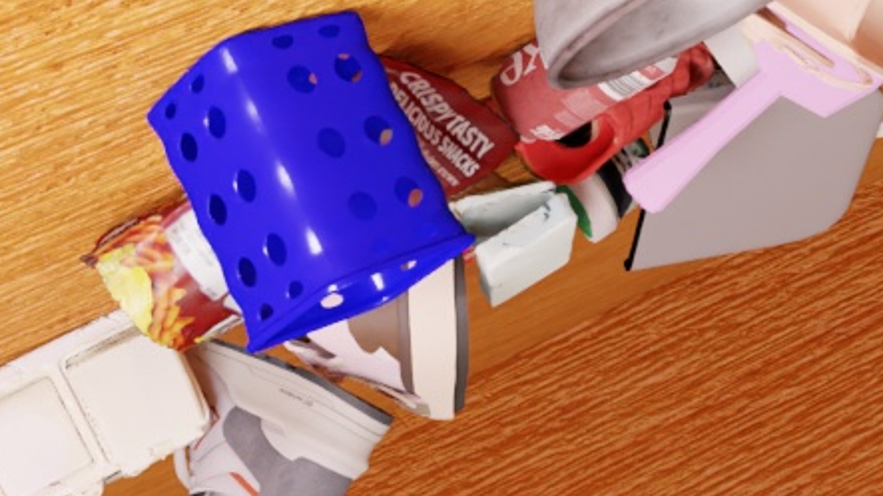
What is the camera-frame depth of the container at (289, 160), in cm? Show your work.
Edges: (242, 33), (365, 313)
Physical span across the line of sight ≈ 13.0 cm
Apparent span = √((365 − 242)² + (313 − 33)²) = 306 px
Focal length ≈ 1830 px
Depth = focal length × physical span / apparent span = 1830 × 13.0 / 306 = 77.7 cm
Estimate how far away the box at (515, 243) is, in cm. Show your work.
Edges: (472, 256), (577, 215)
Physical span across the line of sight ≈ 7.4 cm
Apparent span = √((577 − 472)² + (256 − 215)²) = 113 px
Depth = focal length × physical span / apparent span = 1830 × 7.4 / 113 = 119.8 cm
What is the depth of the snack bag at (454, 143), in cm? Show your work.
Edges: (124, 312), (472, 95)
Physical span across the line of sight ≈ 21.1 cm
Apparent span = √((472 − 124)² + (312 − 95)²) = 410 px
Depth = focal length × physical span / apparent span = 1830 × 21.1 / 410 = 94.2 cm
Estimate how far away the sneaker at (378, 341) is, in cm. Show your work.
Edges: (285, 345), (469, 345)
Physical span across the line of sight ≈ 12.6 cm
Apparent span = 469 − 285 = 184 px
Depth = focal length × physical span / apparent span = 1830 × 12.6 / 184 = 125.3 cm
